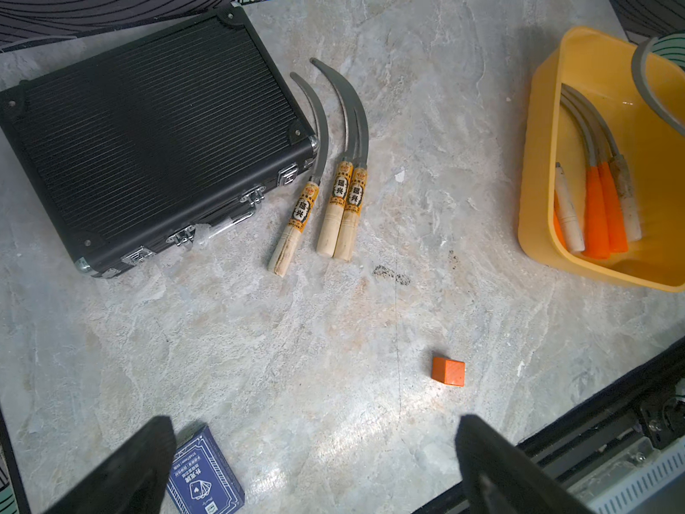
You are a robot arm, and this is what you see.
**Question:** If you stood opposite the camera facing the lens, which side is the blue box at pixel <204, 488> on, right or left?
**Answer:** right

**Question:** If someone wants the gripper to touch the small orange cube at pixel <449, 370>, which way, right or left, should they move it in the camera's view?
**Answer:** right

